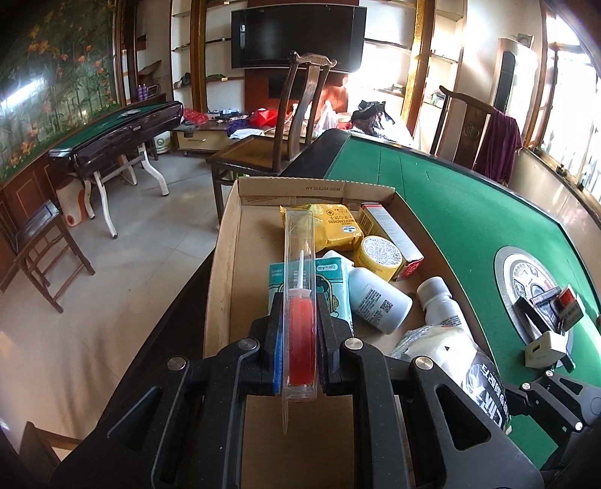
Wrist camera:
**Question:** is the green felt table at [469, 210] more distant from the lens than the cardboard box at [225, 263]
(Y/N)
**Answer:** Y.

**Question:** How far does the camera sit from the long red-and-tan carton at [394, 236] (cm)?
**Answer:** Around 21.5 cm.

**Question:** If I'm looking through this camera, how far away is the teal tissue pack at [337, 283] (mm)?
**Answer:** Around 146 mm.

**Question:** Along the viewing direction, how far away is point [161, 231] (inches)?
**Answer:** Around 53.0 in.

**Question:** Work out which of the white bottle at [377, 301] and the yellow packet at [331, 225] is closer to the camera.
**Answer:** The white bottle.

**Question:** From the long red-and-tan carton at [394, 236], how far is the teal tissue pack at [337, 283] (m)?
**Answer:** Around 0.105 m.

